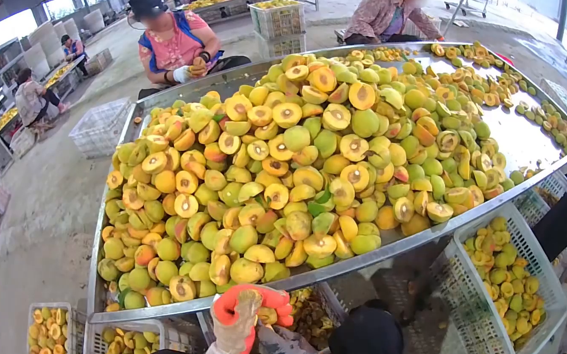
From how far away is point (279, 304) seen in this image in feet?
1.12

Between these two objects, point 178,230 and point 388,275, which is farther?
point 388,275

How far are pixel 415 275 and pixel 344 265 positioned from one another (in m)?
0.55

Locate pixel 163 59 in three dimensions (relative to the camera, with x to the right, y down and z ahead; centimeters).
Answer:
(-65.6, -65.8, 123.3)

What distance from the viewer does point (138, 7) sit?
3.052 feet

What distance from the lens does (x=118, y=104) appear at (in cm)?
163.9

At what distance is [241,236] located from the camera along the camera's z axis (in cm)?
54.2

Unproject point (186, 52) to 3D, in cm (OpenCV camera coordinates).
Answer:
(-52.7, -69.3, 125.3)

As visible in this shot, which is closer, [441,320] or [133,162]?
[133,162]

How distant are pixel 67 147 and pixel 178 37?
61.55 inches

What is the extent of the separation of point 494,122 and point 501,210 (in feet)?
1.23

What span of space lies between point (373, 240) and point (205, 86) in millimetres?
1014

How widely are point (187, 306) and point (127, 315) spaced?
16.2 centimetres

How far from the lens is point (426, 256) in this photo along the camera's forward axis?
895 mm

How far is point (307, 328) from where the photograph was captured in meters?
0.72

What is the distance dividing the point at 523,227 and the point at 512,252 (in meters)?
0.10

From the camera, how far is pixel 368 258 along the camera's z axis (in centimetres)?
50.2

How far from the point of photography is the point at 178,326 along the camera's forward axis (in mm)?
803

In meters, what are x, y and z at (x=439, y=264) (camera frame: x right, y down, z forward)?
(0.547, 0.298, 0.759)

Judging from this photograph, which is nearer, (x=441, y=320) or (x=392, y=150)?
(x=392, y=150)

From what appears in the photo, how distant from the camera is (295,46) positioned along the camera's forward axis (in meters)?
1.95
